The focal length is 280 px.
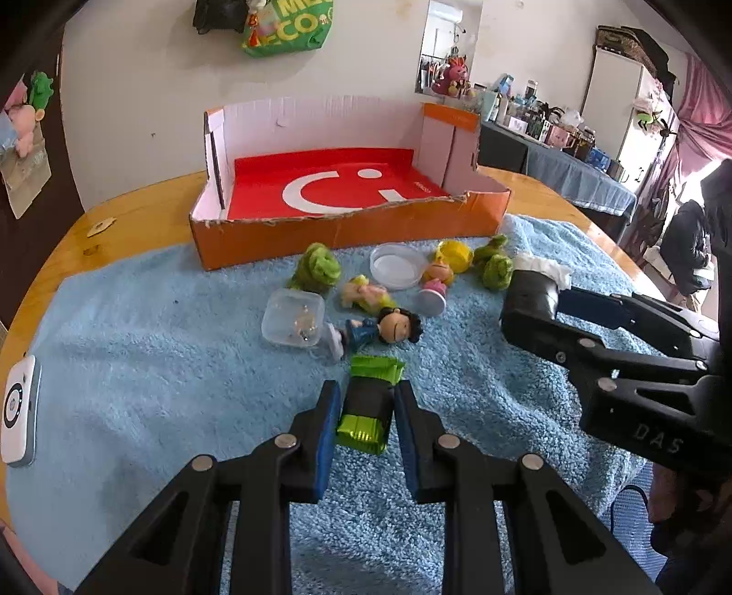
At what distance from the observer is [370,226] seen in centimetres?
20.5

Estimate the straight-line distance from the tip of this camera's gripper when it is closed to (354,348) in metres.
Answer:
0.030

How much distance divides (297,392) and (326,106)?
0.349 meters

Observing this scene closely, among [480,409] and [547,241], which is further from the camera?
[547,241]

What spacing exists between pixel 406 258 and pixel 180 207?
291mm

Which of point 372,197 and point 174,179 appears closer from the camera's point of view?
point 372,197

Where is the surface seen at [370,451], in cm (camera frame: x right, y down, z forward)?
(0.1, 5.5, 10.6)

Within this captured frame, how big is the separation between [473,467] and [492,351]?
0.117 meters

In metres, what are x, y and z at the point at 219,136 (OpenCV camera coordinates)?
(-0.167, -0.204, 0.235)

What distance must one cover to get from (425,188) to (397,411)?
0.301 m

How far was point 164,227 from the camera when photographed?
247 mm

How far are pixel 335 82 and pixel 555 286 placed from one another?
1278 mm

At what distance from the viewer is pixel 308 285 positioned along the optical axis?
173 mm

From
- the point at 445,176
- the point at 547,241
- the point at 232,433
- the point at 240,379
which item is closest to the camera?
the point at 232,433

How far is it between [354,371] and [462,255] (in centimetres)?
13.8

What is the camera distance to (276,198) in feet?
0.905

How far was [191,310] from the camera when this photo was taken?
16.7 centimetres

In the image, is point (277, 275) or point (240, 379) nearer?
point (240, 379)

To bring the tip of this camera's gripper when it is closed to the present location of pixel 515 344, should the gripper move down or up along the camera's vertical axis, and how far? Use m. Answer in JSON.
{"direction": "up", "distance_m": 0.022}

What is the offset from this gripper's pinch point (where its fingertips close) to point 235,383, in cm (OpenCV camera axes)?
(-7.1, 0.1, 0.7)

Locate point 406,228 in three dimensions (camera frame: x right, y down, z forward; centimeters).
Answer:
(3.2, -7.4, 22.2)

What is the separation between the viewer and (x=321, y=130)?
311 millimetres

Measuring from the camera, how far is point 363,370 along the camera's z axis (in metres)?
0.136

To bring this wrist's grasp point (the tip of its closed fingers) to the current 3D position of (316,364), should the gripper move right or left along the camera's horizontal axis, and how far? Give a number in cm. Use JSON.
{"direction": "left", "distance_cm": 2.7}

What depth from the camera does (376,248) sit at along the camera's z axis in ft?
0.718

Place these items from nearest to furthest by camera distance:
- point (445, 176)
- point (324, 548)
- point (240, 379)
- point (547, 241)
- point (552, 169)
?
point (324, 548)
point (240, 379)
point (547, 241)
point (445, 176)
point (552, 169)

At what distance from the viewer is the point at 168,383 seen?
0.129 meters
